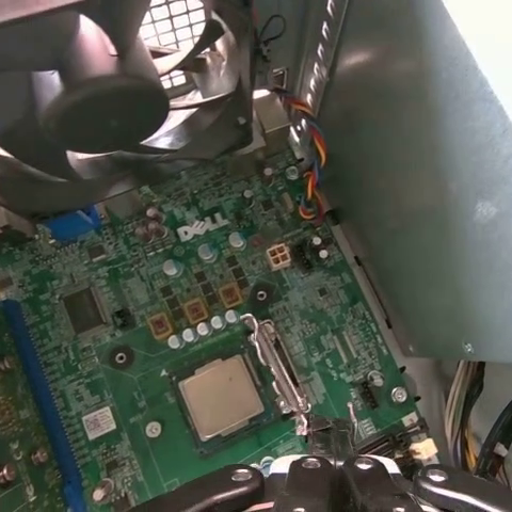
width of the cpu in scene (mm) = 33
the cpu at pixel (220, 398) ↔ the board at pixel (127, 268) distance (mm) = 81
